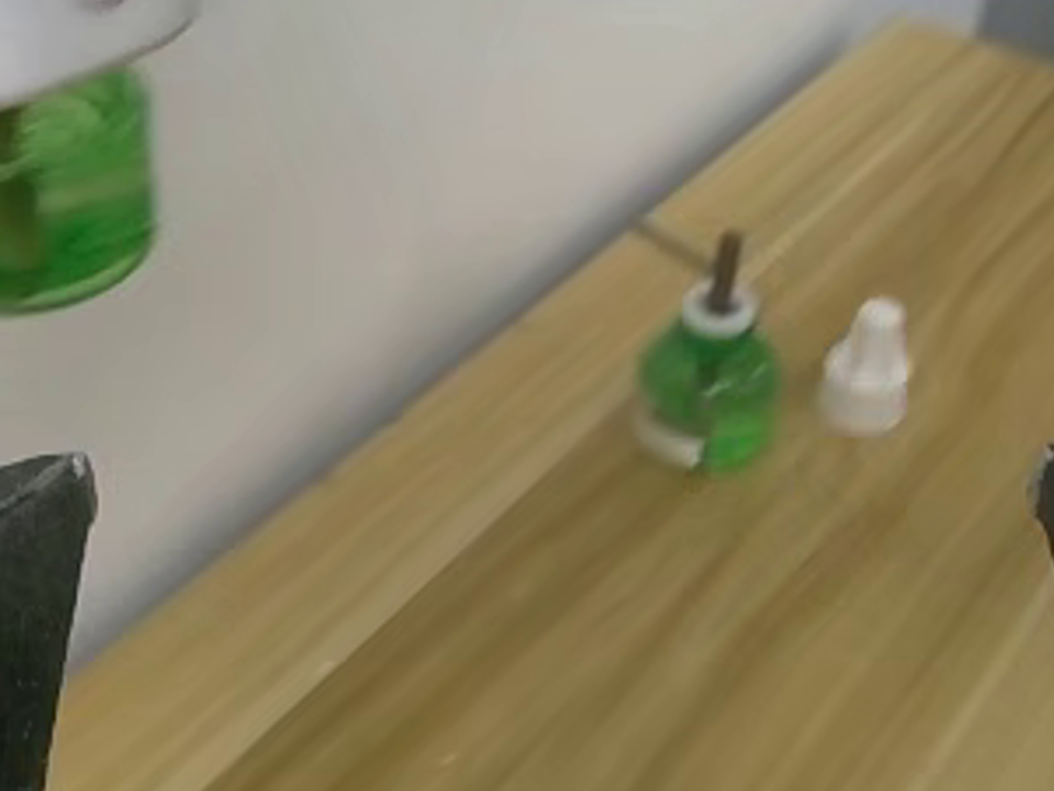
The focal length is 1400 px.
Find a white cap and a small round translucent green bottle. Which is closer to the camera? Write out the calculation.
White cap: at (866, 372), depth ≈ 42.2 cm
Small round translucent green bottle: at (19, 208), depth ≈ 19.5 cm
Comparison: 19.5 < 42.2
Closer to the camera: small round translucent green bottle
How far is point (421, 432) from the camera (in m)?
0.437
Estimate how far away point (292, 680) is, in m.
0.367
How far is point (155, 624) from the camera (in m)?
0.383
